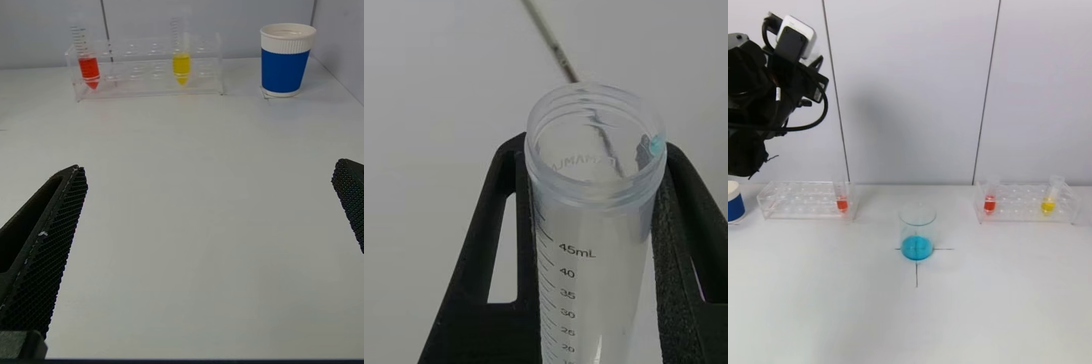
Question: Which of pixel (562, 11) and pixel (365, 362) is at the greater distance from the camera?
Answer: Pixel (365, 362)

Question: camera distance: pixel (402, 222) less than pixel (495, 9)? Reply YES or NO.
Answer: NO

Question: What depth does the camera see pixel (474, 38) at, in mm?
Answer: 289 millimeters

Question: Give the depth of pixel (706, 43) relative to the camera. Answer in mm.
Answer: 271 millimeters

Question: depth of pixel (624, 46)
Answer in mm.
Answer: 280 millimeters

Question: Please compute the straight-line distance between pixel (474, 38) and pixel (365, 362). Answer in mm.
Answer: 245 millimeters

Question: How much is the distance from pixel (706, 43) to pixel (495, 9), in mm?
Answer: 121 millimeters

